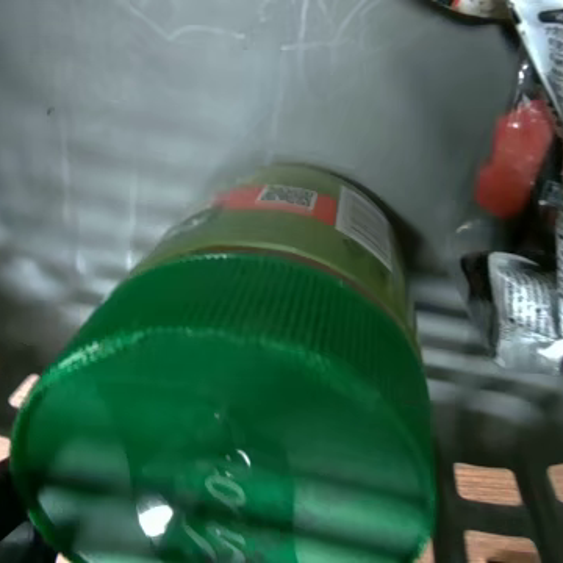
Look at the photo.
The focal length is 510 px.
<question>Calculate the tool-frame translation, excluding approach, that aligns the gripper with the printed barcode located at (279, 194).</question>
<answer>1.0 cm left / 4.2 cm up</answer>
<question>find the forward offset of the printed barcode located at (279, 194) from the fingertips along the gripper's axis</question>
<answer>roughly 3.1 cm</answer>
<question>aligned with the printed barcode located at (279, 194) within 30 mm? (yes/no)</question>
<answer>no</answer>
